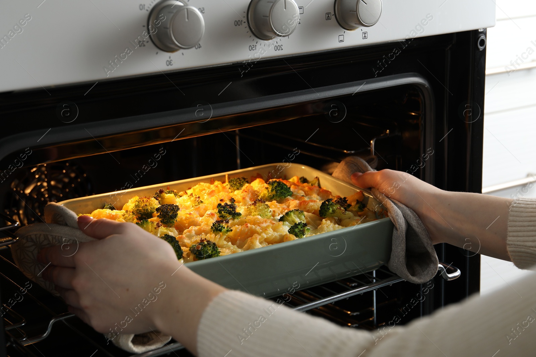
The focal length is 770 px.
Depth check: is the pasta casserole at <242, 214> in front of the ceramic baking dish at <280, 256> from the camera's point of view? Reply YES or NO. NO
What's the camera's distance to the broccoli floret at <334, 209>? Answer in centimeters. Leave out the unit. 77.8
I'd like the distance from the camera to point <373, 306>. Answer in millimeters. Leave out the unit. 830
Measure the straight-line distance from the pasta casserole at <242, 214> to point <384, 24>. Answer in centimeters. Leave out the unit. 23.5
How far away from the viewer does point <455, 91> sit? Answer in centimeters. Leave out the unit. 78.0
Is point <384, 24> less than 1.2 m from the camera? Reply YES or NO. YES
